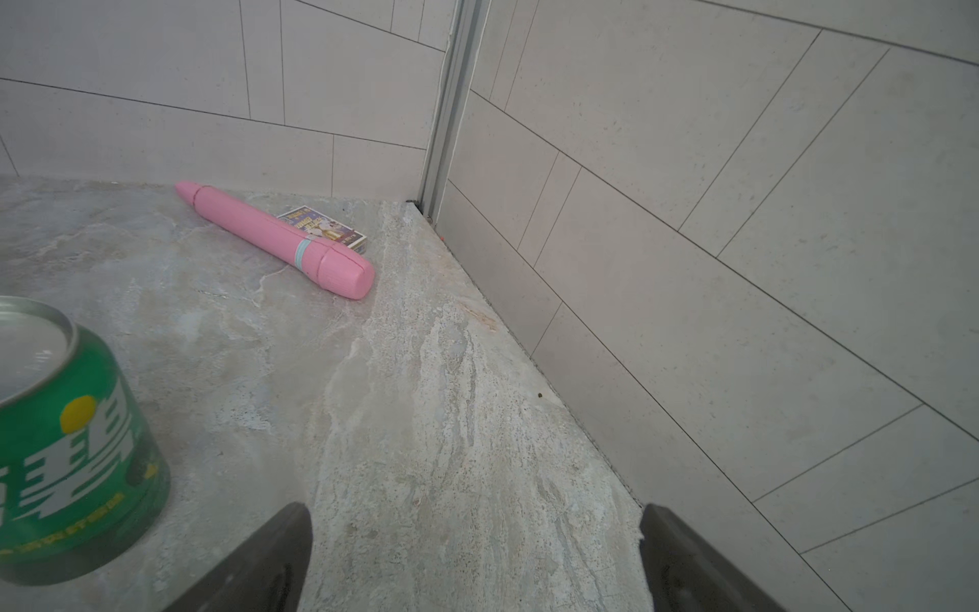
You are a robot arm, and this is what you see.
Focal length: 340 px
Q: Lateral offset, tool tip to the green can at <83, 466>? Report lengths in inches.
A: 5.9 in left
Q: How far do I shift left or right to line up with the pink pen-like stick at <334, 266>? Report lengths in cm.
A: 13.6 cm left
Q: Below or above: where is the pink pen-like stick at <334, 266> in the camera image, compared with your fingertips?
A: above
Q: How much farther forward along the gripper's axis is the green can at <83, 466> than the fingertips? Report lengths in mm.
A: 30 mm
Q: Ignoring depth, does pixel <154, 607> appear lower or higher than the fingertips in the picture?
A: lower
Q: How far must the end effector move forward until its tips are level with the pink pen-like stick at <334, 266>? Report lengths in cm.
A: 25.3 cm
